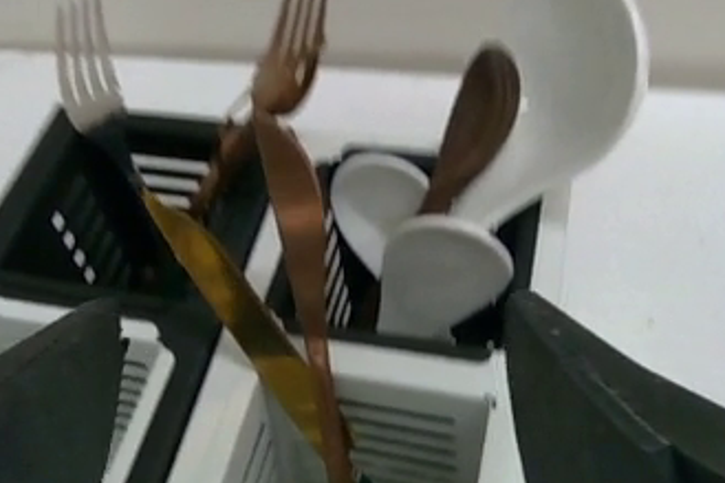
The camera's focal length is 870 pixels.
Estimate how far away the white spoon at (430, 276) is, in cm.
30.6
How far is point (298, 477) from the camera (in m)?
0.329
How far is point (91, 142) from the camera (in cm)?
36.4
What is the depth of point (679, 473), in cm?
7.4
